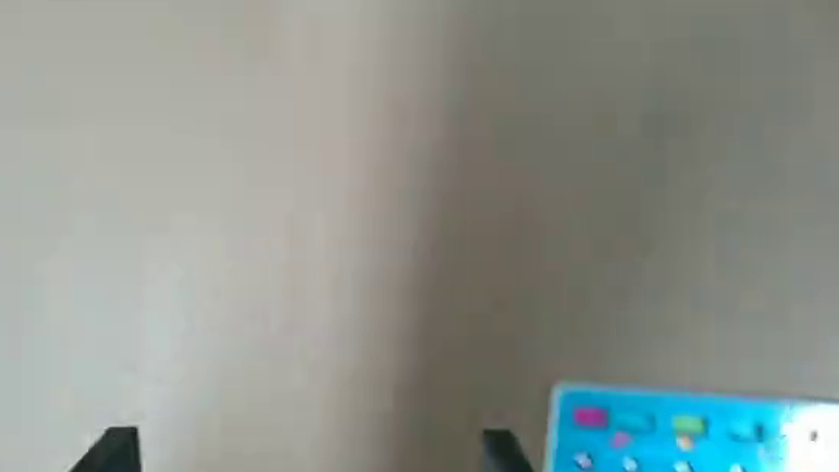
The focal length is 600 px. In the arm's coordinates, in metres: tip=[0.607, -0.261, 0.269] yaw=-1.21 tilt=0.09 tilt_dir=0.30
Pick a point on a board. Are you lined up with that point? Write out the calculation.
Board: at (669, 465)
Spot straight below the gripper: (339, 302)
Gap right in the picture ≈ 0.233 m
Gap up in the picture ≈ -0.117 m
Picture right, in the arm's axes = (cos(yaw), sin(yaw)) = (cos(-1.21), sin(-1.21)) = (0.353, -0.936)
Picture up, in the arm's axes = (-sin(yaw), cos(yaw)) = (0.936, 0.353)
Move = gap right * picture right + gap up * picture up = 0.233 * (0.353, -0.936) + (-0.117) * (0.936, 0.353) = (-0.027, -0.259) m
Goal = tip + move = (0.607, -0.261) + (-0.027, -0.259) = (0.580, -0.520) m
Distance to move = sqrt((-0.027)^2 + (-0.259)^2) = 0.260 m
Lined up (within 0.02 m)? 0.260 >= 0.02, so no
